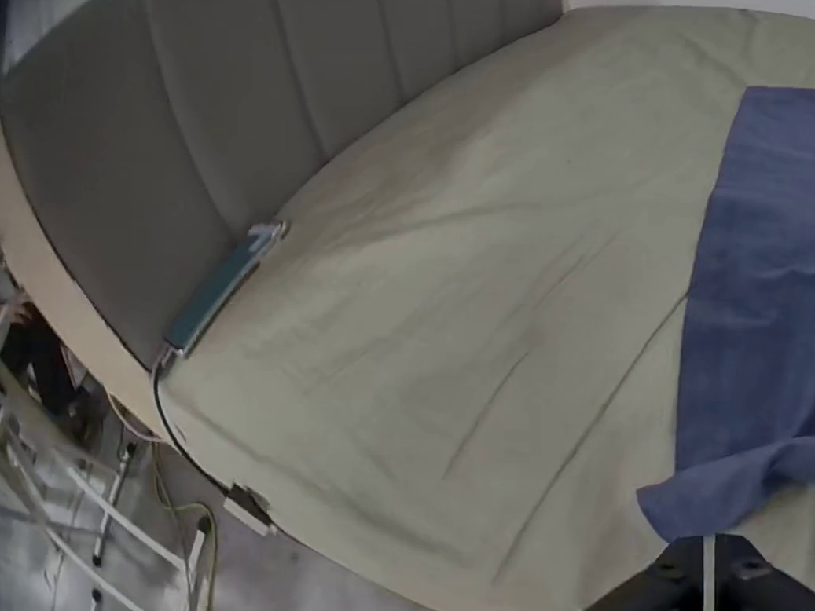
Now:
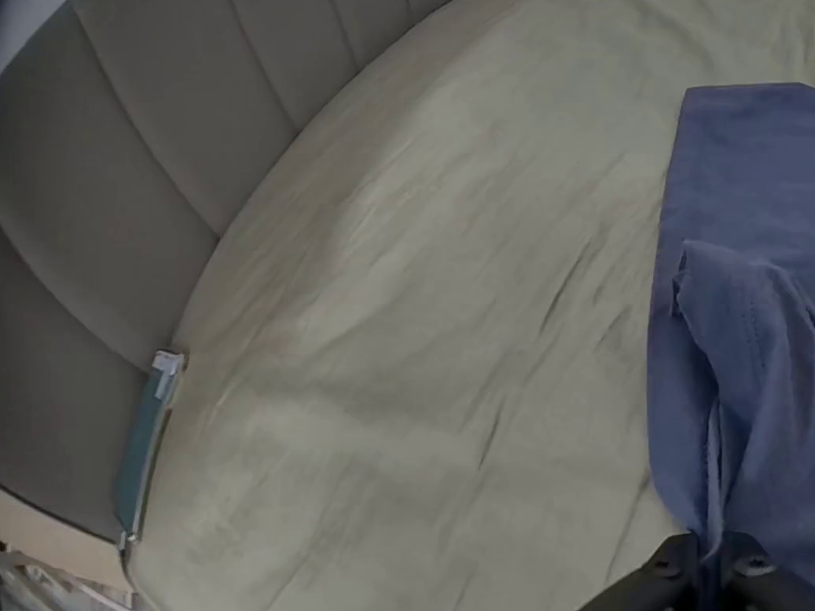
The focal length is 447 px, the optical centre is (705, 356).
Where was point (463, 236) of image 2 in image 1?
[562, 167]
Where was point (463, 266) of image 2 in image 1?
[562, 182]
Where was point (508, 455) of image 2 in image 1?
[587, 276]
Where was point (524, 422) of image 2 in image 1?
[602, 260]
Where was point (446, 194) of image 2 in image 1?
[548, 145]
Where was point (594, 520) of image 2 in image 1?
[646, 313]
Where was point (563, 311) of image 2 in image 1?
[637, 208]
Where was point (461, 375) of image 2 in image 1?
[556, 235]
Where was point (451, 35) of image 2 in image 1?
[541, 55]
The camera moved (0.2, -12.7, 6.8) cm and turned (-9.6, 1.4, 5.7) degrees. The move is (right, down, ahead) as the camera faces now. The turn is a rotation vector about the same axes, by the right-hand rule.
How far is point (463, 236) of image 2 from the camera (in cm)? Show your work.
Same point in image 1: (562, 167)
Lens distortion: too large to triangulate
Depth by eye ≈ 24.2 cm
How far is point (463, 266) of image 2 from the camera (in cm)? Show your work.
Same point in image 1: (562, 182)
Lens distortion: too large to triangulate
Depth by eye ≈ 23.1 cm
